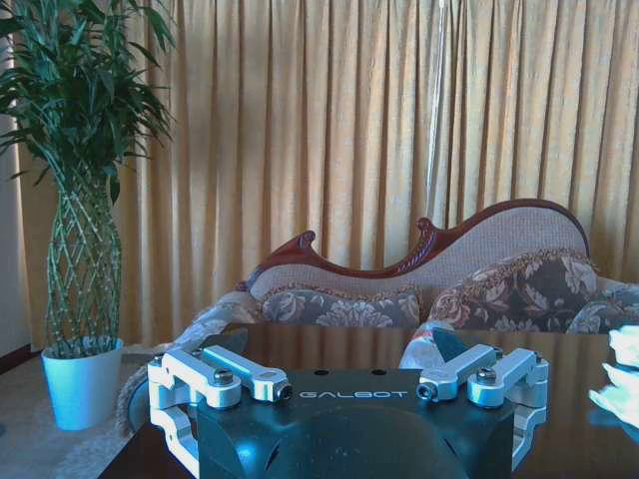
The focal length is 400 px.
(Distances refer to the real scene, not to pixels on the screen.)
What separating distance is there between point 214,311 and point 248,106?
4.567ft

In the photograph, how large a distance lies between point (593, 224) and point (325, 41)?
2.02 m

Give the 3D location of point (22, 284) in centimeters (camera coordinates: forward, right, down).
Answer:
(246.0, -188.6, 24.9)

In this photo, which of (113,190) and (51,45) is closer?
(51,45)

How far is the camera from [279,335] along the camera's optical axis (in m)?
0.68

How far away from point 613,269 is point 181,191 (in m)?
2.75

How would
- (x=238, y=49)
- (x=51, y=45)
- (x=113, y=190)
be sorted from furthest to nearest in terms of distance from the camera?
(x=238, y=49), (x=113, y=190), (x=51, y=45)

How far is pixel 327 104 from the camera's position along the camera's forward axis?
2381 mm

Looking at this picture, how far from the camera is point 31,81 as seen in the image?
156.5 cm

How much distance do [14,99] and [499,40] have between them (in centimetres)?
255.3

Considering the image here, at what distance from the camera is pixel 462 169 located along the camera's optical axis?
2.45m

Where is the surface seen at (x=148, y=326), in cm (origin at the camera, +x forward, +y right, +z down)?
(251.7, -111.3, 52.4)

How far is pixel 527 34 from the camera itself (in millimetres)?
2367

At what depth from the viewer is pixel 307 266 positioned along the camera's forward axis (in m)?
1.90

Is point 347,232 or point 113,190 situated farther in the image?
point 347,232

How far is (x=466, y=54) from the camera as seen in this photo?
2367 mm

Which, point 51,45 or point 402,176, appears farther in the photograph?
point 402,176

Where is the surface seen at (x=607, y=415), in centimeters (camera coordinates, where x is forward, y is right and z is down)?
(45.2, 33.0, 19.7)

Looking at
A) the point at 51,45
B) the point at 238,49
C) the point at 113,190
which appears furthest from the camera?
the point at 238,49

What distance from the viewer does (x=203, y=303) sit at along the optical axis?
2520 mm

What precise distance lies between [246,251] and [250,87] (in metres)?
1.01

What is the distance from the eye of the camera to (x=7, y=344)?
2.37 metres

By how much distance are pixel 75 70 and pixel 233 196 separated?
1.06 meters
